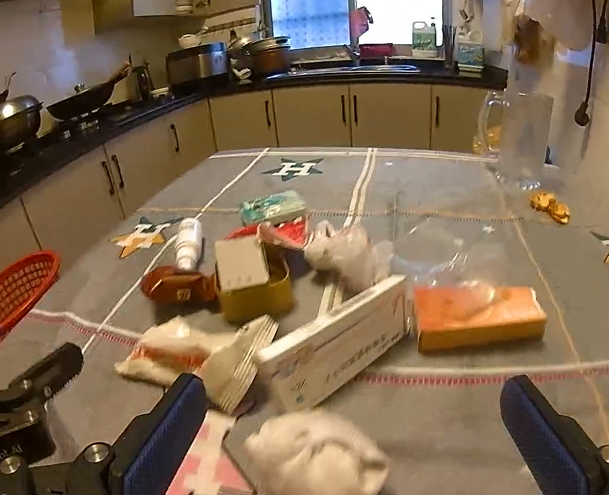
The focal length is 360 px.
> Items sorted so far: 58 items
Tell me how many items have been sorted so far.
58 items have been sorted so far.
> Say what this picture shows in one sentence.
A gripper reaches over a cloth-covered table scattered with small boxes, packets and crumpled white items in a kitchen.
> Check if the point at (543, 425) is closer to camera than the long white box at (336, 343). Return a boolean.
True
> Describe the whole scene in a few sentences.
A table with a grey patterned cloth holds a cluster of small items, including a white box, an orange box, a white bottle and some wrappers, with a clear mug farther back on the right. Behind it, a kitchen counter with pale cabinets and a dark top runs along the left and back, with pots and pans on it and a bright window above the sink. Dark gripper parts show along the bottom edge.
